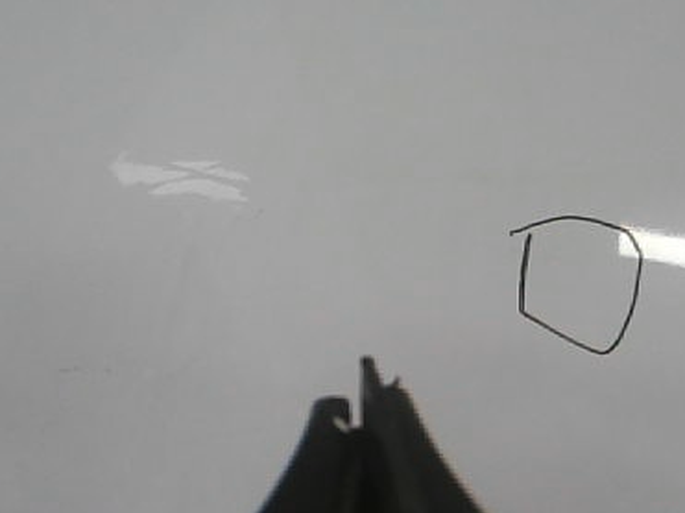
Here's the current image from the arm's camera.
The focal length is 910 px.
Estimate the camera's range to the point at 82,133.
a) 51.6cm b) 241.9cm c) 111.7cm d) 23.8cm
a)
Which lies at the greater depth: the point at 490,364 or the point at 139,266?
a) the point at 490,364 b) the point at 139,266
b)
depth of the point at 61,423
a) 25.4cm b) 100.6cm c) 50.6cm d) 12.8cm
c)
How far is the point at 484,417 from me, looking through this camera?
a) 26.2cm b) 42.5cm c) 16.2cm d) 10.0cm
b)
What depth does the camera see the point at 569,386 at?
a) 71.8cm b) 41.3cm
b)
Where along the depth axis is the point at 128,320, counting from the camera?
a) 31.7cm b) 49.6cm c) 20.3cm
b)
